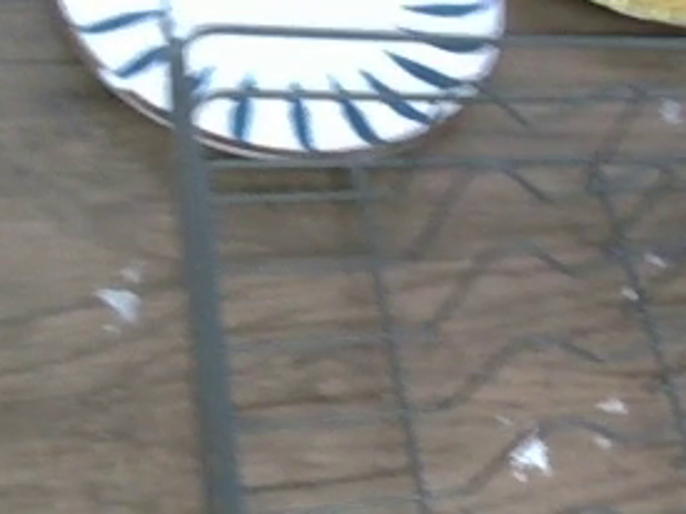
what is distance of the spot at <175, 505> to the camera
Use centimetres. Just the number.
33.5
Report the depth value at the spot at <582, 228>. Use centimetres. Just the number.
42.3
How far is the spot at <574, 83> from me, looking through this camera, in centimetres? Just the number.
46.3
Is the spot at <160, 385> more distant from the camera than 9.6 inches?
Yes
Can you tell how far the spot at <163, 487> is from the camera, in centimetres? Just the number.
33.7
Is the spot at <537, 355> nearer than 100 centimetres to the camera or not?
Yes
